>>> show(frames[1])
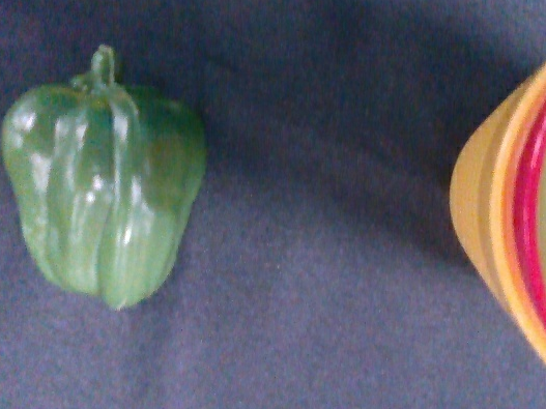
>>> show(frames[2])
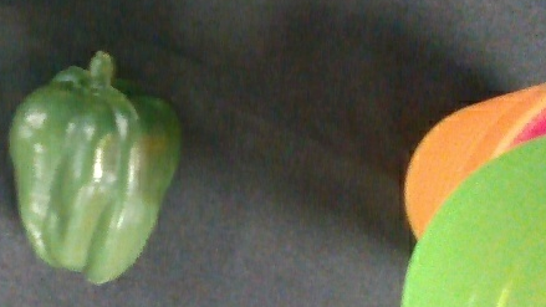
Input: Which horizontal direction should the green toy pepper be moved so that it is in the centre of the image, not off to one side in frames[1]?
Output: right
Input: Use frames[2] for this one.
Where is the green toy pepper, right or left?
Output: left
